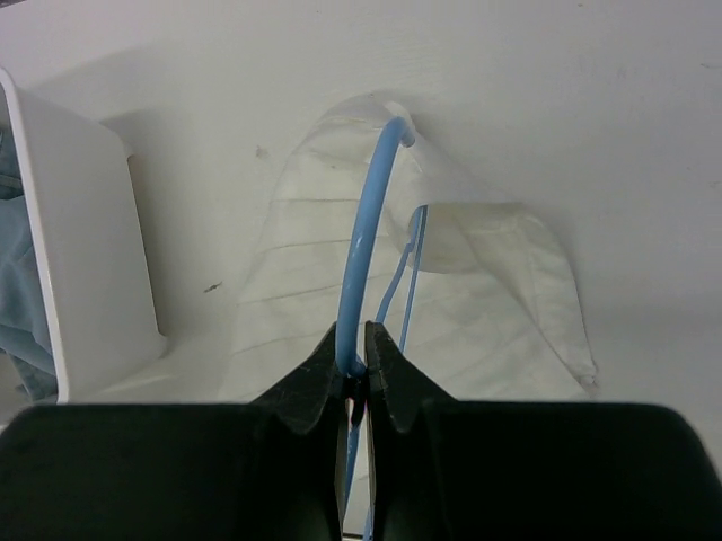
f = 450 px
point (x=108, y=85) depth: 0.575 metres
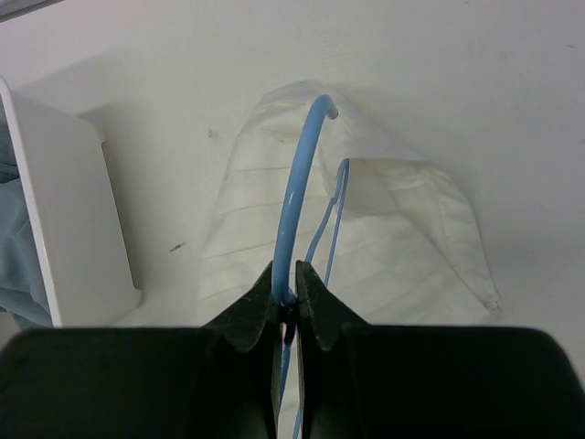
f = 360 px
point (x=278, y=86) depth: 0.483 metres
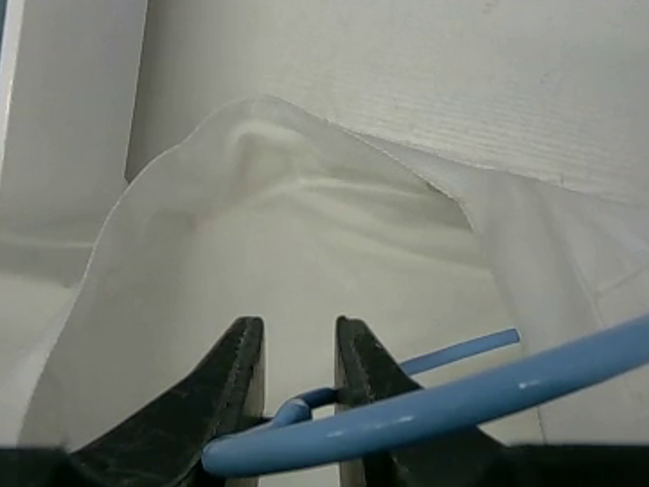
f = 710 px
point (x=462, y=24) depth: 0.471 metres
